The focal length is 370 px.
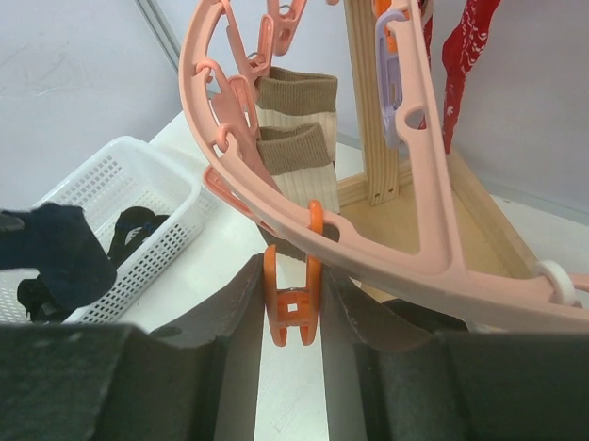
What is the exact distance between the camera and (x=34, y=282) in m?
0.541

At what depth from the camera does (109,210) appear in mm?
714

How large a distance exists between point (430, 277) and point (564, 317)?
0.033m

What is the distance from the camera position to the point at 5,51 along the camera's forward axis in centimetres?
63.4

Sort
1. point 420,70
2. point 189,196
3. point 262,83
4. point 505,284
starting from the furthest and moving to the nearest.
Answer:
point 189,196 > point 262,83 > point 420,70 > point 505,284

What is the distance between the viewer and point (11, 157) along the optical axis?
70.4cm

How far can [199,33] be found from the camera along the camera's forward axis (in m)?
0.198

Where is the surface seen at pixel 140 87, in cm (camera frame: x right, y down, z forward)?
(-34.4, -30.2, 84.8)

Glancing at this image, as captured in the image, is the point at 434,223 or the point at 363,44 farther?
the point at 363,44

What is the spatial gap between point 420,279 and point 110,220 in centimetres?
72.1

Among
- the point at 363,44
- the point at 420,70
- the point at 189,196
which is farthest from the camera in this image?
the point at 189,196

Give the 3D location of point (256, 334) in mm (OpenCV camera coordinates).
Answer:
(-11, 34, 111)

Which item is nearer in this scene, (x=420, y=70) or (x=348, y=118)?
(x=420, y=70)

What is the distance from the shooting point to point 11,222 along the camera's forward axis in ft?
1.134

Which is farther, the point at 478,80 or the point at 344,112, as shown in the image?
the point at 344,112

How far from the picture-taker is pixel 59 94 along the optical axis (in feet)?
2.375

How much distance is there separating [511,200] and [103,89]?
795 mm

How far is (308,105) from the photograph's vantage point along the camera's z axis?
0.245 metres

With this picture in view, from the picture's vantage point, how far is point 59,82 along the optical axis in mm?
715

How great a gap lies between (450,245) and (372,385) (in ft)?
0.214

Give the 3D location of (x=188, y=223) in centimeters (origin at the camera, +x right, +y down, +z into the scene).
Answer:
(-16.2, 0.4, 58.8)

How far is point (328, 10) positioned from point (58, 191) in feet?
1.779

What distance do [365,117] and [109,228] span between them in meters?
0.520
